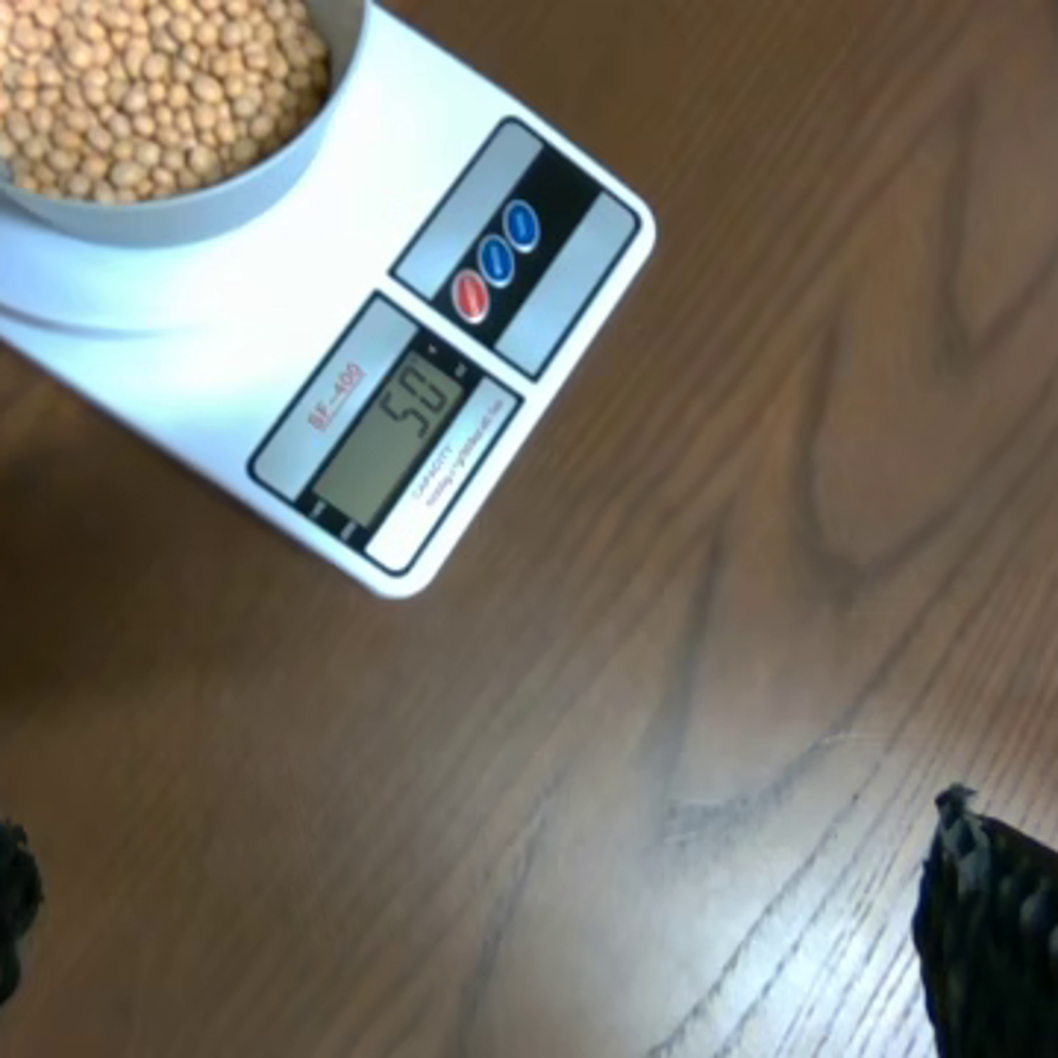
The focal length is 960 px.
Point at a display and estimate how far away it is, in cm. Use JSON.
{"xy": [412, 407], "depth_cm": 28.2}
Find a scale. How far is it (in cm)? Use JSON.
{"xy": [336, 351], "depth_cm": 27.7}
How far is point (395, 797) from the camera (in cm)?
28.0
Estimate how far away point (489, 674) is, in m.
0.290
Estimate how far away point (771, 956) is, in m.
0.287
